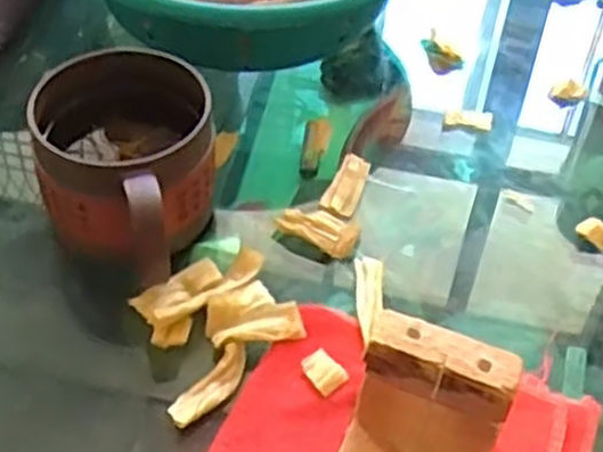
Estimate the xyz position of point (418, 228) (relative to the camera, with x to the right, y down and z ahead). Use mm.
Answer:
(116, 2, 870)

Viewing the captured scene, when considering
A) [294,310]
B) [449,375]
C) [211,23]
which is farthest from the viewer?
[211,23]

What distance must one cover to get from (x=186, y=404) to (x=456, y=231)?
1.644 ft

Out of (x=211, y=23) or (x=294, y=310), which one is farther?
(x=211, y=23)

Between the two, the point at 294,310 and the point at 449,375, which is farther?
the point at 294,310

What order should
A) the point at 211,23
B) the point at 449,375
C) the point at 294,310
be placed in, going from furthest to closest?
the point at 211,23 → the point at 294,310 → the point at 449,375

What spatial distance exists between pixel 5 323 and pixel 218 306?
11.6 cm

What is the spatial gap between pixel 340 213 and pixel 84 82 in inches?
6.45

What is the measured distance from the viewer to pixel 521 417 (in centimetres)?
41.8

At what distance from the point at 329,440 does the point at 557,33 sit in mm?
854

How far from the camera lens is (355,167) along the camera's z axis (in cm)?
53.1

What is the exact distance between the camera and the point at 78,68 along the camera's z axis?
1.554 ft

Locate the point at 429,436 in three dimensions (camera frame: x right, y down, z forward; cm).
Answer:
(5.3, 8.7, 37.1)

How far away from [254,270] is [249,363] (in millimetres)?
56

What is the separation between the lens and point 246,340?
438mm

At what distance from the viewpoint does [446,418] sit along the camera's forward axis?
0.36 m

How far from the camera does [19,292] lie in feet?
1.57

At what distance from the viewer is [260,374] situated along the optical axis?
43.2 cm

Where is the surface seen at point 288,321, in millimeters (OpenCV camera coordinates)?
(-6, 47, 443)

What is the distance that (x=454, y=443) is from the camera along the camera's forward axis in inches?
14.57

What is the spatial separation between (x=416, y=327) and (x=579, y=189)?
23.02 inches

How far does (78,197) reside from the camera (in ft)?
1.47
